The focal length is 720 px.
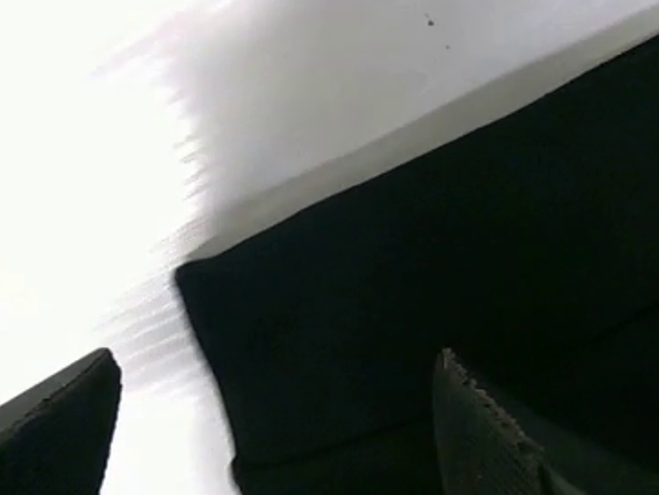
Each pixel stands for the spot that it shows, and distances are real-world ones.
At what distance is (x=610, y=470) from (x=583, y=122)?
0.383 ft

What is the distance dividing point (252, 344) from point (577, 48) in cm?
11.5

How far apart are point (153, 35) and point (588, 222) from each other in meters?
0.121

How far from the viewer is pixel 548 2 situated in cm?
17.7

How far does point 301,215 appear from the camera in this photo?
0.629 ft

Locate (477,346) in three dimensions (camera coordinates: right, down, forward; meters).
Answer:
(0.041, 0.028, 0.200)

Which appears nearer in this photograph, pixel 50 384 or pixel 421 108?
pixel 50 384

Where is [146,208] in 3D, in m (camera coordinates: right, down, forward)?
(-0.050, -0.011, 0.194)

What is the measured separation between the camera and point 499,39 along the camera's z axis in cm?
17.9

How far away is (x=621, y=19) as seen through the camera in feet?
0.582

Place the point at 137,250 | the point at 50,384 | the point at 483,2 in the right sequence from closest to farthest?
the point at 50,384 → the point at 483,2 → the point at 137,250

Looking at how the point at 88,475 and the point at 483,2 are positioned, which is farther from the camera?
the point at 483,2

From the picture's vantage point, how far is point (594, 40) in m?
0.179

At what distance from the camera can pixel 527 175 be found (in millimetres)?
186

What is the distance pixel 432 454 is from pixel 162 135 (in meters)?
0.117

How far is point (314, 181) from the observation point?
7.51 inches

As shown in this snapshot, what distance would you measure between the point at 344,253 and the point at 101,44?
0.271 feet

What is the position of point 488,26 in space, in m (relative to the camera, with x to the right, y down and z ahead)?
(0.039, -0.054, 0.178)

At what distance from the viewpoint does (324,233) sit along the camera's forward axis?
192mm

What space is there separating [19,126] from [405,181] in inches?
4.05

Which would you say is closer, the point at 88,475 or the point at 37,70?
the point at 88,475

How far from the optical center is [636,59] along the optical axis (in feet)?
0.584

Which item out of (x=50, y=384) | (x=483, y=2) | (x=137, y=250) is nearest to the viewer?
(x=50, y=384)
